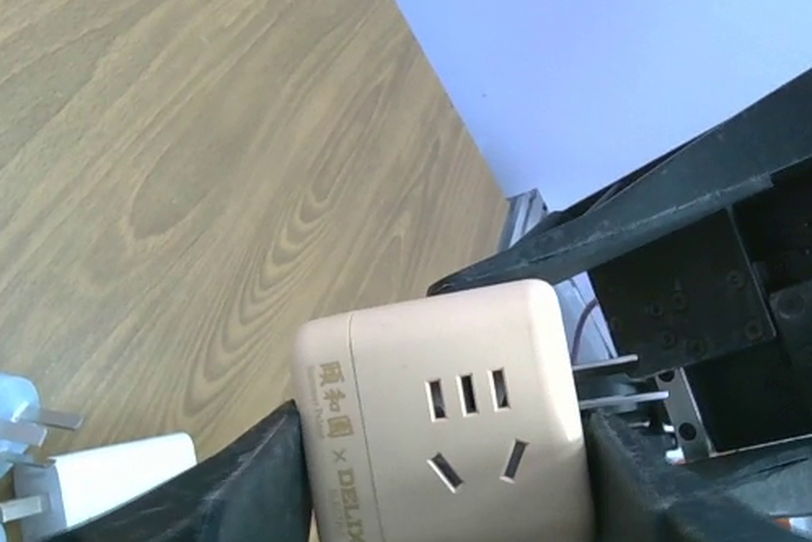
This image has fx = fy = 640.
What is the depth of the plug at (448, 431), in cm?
13.0
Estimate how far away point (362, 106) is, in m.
0.482
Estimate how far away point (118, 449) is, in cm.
24.3
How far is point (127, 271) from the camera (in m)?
0.292
